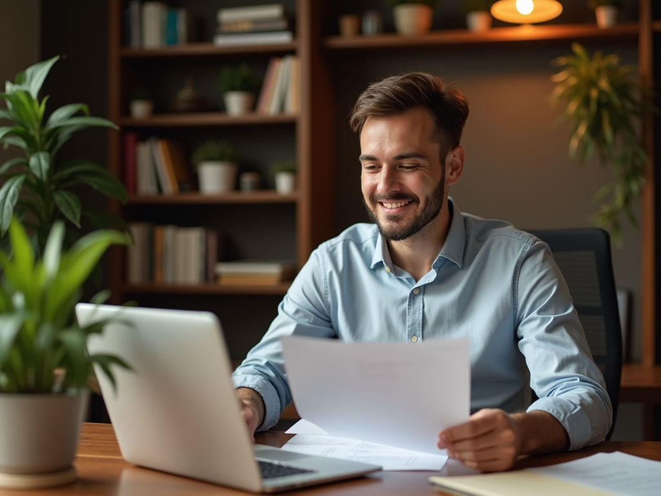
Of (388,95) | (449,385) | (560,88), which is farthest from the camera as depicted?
(560,88)

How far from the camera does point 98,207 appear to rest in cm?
362

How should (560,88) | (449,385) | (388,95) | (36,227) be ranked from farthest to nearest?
(560,88)
(36,227)
(388,95)
(449,385)

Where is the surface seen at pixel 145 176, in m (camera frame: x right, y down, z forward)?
(-0.81, -0.31, 3.42)

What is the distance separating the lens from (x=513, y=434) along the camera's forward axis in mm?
1126

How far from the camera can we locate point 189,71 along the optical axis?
3.62m

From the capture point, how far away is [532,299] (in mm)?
1585

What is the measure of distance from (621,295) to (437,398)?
2376 millimetres

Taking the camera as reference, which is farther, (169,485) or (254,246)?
(254,246)

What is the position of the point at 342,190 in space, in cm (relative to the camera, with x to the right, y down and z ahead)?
(5, -26, 354)

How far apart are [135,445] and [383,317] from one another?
0.71 meters

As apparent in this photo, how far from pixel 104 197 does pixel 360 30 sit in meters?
1.39

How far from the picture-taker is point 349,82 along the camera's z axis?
11.5 feet

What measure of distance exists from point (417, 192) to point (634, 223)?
1694 millimetres

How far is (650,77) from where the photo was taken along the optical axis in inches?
123

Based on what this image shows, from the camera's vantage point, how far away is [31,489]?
1013 mm

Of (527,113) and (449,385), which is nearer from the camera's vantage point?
(449,385)

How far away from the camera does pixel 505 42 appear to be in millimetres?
3221

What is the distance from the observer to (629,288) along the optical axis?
3275mm

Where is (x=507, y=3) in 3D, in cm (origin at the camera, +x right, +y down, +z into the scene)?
(67, -92, 294)

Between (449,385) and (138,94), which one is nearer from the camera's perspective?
(449,385)

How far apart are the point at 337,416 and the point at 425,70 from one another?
256 cm

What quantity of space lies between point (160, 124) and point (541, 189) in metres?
1.68
